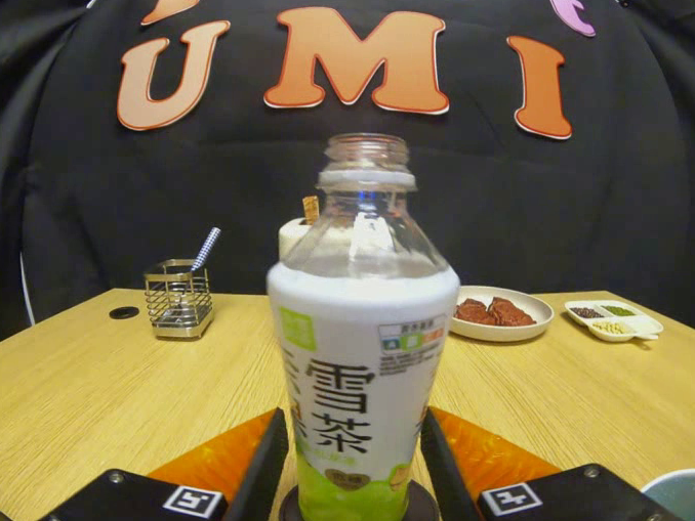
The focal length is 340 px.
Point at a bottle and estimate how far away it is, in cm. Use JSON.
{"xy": [362, 345], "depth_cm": 8.3}
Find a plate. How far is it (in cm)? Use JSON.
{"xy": [502, 335], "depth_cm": 36.0}
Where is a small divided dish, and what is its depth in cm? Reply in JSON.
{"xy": [613, 320], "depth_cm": 39.2}
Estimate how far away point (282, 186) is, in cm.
54.9
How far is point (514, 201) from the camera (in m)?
0.569
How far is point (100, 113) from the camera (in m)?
0.490
